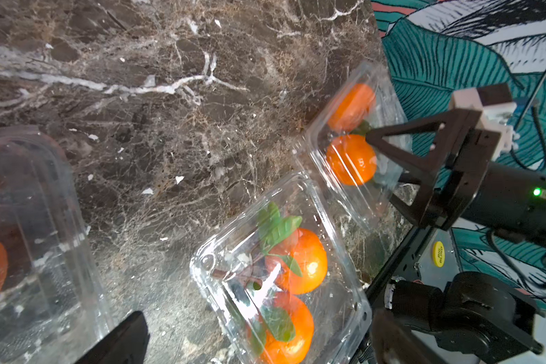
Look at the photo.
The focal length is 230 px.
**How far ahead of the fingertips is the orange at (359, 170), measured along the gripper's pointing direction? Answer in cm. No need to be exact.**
Estimated 18 centimetres.

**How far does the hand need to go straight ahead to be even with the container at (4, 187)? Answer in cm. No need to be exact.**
7 centimetres along the approach axis.

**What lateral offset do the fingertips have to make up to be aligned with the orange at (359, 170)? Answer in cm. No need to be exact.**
12 centimetres to the right.

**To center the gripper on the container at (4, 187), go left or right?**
Confirmed: left.

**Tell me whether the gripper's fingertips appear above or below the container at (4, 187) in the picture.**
The gripper's fingertips appear below the container at (4, 187) in the picture.

